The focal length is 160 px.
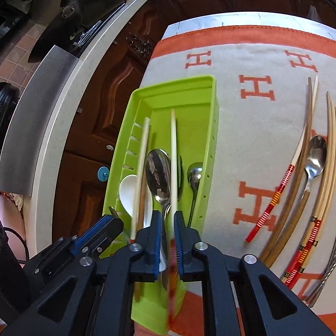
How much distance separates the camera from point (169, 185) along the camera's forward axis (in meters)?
0.168

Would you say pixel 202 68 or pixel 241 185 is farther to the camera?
pixel 202 68

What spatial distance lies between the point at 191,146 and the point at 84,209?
0.961 feet

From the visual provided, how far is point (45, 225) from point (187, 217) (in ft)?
0.873

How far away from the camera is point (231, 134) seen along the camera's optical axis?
6.80 inches

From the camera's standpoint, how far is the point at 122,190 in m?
0.196

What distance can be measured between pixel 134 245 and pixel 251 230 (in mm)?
122

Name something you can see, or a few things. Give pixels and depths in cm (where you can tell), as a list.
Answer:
- small spoon (316,157)
- blurred cream chopstick (173,155): 16.8 cm

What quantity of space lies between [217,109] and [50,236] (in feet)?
1.172

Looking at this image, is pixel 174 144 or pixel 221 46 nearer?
pixel 174 144

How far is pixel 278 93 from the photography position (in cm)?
15.0

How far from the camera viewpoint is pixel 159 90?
19.4 centimetres

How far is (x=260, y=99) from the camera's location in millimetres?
161

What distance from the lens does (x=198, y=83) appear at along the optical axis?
0.165 m

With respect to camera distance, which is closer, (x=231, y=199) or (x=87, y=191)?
(x=231, y=199)

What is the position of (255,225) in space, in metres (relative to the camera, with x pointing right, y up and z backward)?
(0.089, -0.057, -0.136)

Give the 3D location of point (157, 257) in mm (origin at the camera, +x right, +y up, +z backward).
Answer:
(-5, -46, -73)

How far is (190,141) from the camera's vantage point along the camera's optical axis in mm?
196
